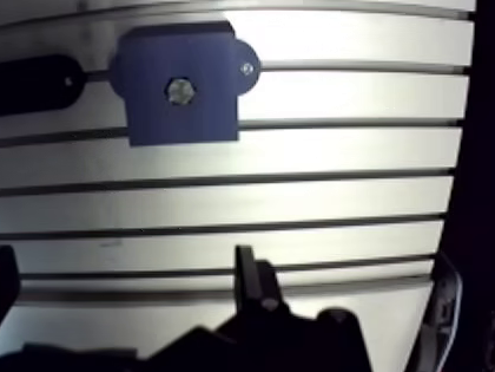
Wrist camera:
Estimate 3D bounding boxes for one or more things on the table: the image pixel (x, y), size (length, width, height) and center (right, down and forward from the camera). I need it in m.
1. blue block with bolt: [177, 84], [0.113, 0.077, 0.071], [-0.046, -0.080, 0.315] m

